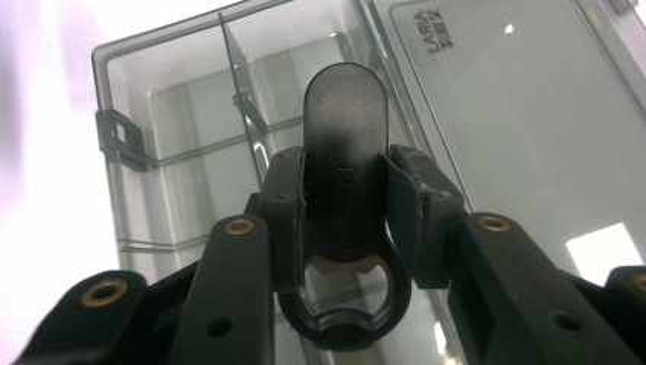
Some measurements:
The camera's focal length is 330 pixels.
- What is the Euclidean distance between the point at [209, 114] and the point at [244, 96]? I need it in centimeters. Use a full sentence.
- The point at [244, 96] lies at a distance from the point at [209, 114] of about 2.3 centimetres.
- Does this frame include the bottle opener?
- Yep.
